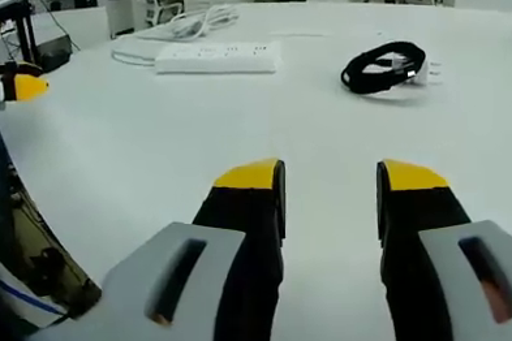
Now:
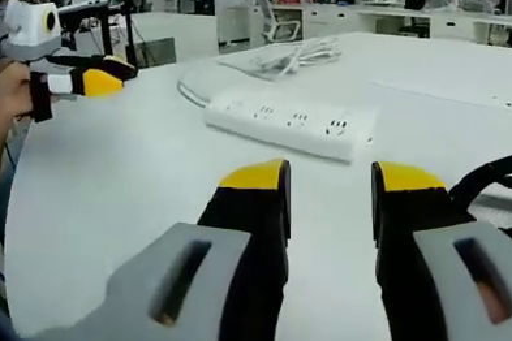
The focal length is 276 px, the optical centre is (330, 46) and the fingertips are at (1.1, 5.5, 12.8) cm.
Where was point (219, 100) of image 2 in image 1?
[164, 54]
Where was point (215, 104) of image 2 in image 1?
[162, 56]
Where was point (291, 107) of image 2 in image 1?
[223, 45]
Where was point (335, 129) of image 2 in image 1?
[260, 51]
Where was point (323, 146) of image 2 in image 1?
[256, 63]
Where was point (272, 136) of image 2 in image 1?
[217, 65]
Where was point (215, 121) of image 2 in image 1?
[166, 68]
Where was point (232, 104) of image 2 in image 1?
[177, 52]
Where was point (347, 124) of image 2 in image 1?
[268, 48]
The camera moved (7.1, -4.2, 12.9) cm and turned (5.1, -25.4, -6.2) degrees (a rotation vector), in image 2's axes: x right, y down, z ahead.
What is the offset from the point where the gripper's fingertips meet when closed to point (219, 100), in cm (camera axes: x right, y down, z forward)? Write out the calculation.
Same point in image 1: (164, 54)
Lens distortion: too large to triangulate
Estimated depth ~ 34.3 cm
Right of the camera ~ -14.8 cm
Down from the camera ~ 7.3 cm
Offset = (right, down, depth) - fingertips = (-14.8, 7.3, 34.3) - (1.1, 5.5, 12.8) = (-15.9, 1.8, 21.5) cm
If I closed now, would that point be between the fingertips? no
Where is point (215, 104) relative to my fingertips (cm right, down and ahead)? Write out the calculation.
Same point in image 1: (162, 56)
Lens distortion: too large to triangulate
Estimated depth ~ 33.3 cm
Right of the camera ~ -15.0 cm
Down from the camera ~ 7.7 cm
Offset = (right, down, depth) - fingertips = (-15.0, 7.7, 33.3) - (1.1, 5.5, 12.8) = (-16.1, 2.2, 20.5) cm
If I closed now, would that point be between the fingertips? no
